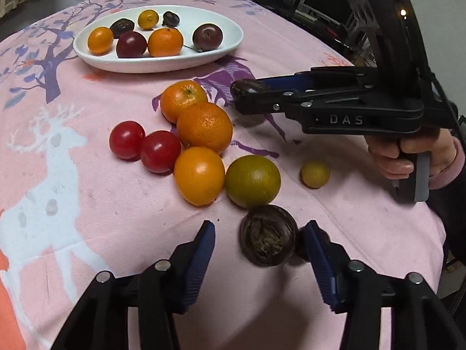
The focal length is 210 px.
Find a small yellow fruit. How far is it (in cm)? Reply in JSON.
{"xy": [314, 173], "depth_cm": 17.0}
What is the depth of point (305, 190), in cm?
17.9
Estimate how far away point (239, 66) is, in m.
0.257
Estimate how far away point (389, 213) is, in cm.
19.5
